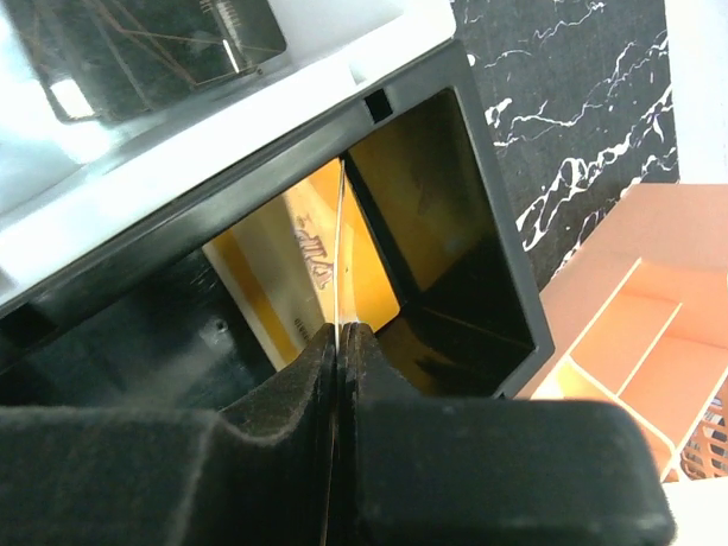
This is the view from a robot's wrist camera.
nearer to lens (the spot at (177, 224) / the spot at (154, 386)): the spot at (177, 224)
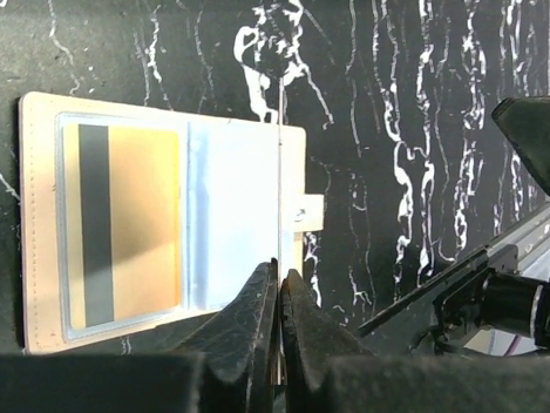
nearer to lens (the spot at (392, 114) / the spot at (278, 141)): the spot at (278, 141)
